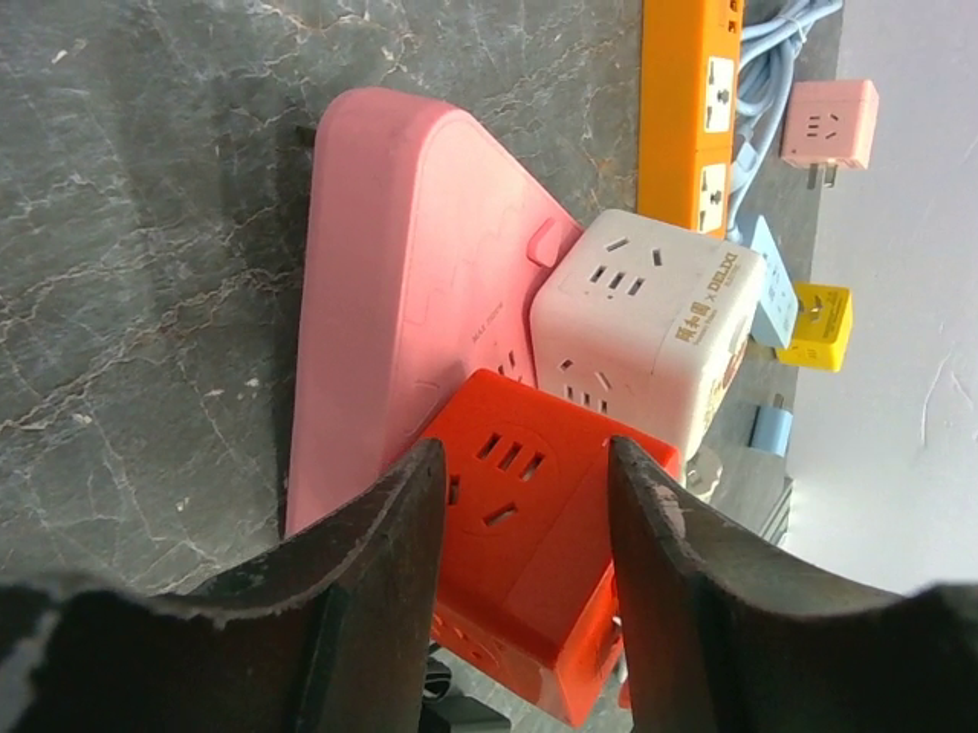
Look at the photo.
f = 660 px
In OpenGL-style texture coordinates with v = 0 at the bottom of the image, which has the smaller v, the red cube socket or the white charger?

The red cube socket

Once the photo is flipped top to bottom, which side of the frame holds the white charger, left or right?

Right

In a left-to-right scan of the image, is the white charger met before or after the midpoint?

After

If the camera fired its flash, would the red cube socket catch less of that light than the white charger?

No

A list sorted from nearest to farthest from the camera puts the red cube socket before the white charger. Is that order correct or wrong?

Correct

